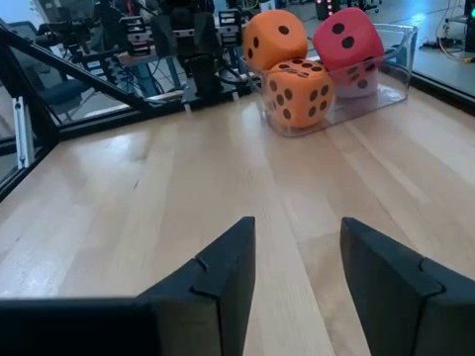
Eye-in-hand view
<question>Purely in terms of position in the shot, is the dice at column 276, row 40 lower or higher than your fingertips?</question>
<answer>higher</answer>
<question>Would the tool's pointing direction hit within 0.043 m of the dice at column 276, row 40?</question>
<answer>nope</answer>
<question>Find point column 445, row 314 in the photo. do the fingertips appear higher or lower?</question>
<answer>higher</answer>
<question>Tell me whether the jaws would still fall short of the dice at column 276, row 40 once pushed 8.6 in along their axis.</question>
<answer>yep</answer>
